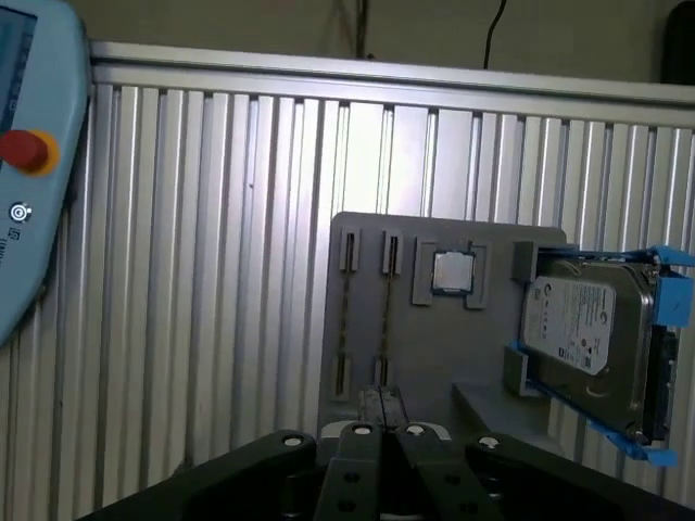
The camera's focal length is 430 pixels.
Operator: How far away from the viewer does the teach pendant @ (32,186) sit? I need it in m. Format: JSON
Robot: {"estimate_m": 0.343}
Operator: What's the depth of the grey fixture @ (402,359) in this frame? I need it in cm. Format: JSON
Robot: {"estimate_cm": 37.6}
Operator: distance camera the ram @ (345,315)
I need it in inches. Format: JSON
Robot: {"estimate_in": 14.7}
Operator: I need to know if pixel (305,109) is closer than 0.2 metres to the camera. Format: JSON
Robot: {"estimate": false}
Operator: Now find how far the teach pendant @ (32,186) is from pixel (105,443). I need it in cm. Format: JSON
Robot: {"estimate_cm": 23.4}
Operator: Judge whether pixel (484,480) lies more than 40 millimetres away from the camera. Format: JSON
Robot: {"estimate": true}
